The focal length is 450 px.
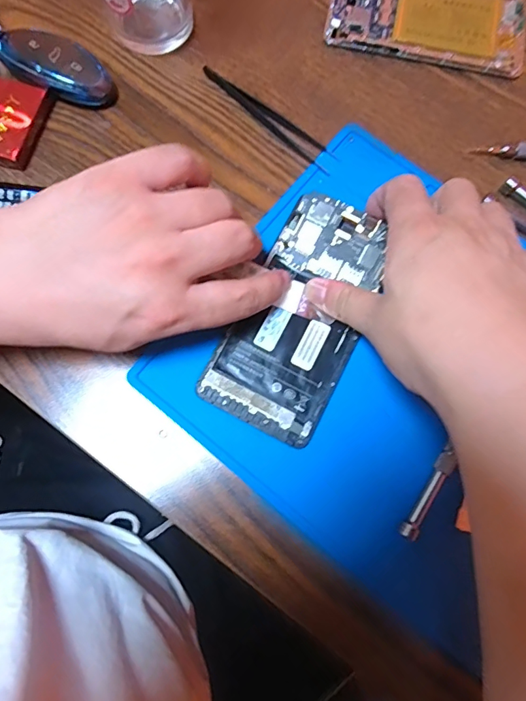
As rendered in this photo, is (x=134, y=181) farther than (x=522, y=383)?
Yes

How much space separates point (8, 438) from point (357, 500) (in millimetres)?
385

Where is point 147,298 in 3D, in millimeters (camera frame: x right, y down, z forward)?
(-54, -25, 212)

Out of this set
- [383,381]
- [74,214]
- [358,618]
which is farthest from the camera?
[383,381]

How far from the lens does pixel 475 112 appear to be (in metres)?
0.317

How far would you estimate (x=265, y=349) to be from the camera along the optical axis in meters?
0.274

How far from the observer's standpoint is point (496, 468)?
0.530 feet

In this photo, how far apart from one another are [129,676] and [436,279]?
32.2 centimetres

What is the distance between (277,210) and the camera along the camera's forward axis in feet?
0.968

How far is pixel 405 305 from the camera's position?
206 mm

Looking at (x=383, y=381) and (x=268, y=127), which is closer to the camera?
(x=383, y=381)

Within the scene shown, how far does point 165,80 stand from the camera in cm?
31.7

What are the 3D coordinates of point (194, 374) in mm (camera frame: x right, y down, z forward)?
(-41, 14, 270)

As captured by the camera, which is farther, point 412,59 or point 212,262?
point 412,59

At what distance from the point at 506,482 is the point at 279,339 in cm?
14.8

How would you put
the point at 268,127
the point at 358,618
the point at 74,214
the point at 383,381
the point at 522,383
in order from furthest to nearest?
the point at 268,127 → the point at 383,381 → the point at 358,618 → the point at 74,214 → the point at 522,383

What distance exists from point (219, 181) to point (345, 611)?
0.267 meters

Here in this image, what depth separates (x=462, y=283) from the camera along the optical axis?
0.196 metres

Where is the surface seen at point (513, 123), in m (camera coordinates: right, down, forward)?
(0.176, -0.159, 0.316)

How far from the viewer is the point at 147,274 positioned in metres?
0.209

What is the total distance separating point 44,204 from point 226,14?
0.227 metres

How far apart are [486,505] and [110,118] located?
320 millimetres

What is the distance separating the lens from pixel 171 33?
319 mm
